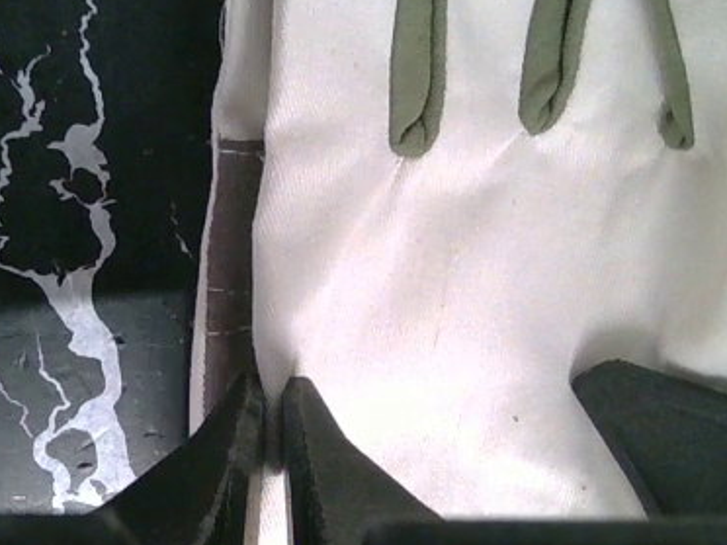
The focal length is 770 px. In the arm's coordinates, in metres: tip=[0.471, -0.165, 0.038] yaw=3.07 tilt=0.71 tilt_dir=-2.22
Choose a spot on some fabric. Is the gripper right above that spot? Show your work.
Fabric: pixel (440, 288)
Where the gripper would land: (225, 348)
Error right in the picture ≈ 0.041 m
Error up in the picture ≈ 0.015 m
Picture right, in the arm's axes = (cos(yaw), sin(yaw)) = (cos(3.07), sin(3.07)) = (-0.997, 0.072)
Picture up, in the arm's axes = (-sin(yaw), cos(yaw)) = (-0.072, -0.997)
Move = error right × picture right + error up × picture up = 0.041 × (-0.997, 0.072) + 0.015 × (-0.072, -0.997) = (-0.042, -0.012) m
New position = tip + move = (0.471, -0.165) + (-0.042, -0.012) = (0.429, -0.177) m
Length of the move = √((-0.042)² + (-0.012)²) = 0.044 m
Lined up (within 0.02 m)? 0.044 ≥ 0.02, so no
